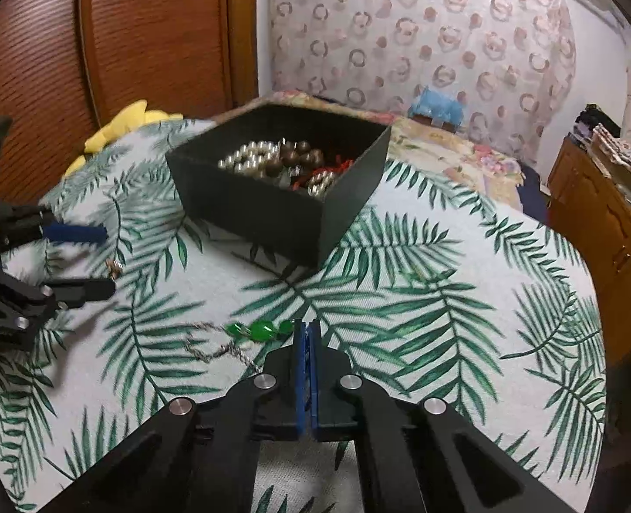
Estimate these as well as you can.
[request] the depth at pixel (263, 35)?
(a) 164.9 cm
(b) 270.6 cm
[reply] a
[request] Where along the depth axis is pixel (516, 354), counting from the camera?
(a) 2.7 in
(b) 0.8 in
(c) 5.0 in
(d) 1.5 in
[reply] c
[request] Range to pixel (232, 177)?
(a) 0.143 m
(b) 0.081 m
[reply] a
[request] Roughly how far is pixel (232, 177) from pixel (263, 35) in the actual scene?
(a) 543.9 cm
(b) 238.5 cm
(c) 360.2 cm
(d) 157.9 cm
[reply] b
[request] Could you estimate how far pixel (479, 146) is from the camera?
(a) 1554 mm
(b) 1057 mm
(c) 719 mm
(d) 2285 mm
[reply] b
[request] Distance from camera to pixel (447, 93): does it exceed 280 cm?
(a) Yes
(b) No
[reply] b
